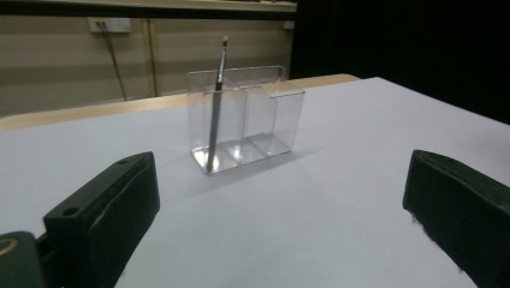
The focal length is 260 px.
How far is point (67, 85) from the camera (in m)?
1.238
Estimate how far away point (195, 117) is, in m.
0.280
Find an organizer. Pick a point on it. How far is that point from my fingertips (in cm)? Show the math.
Where the fingertips would meet: pixel (277, 161), depth ≈ 11.4 cm
Organizer: pixel (261, 105), depth ≈ 28.1 cm
Forward = object depth − fingertip depth = 28.1 − 11.4 = 16.7 cm
Right of the fingertips ≈ -0.3 cm
Down from the fingertips ≈ -4.9 cm
Straight-line distance = √(forward² + right² + down²) = √(16.7² + (-0.3)² + (-4.9)²) = 17.4 cm
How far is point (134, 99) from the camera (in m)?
1.453
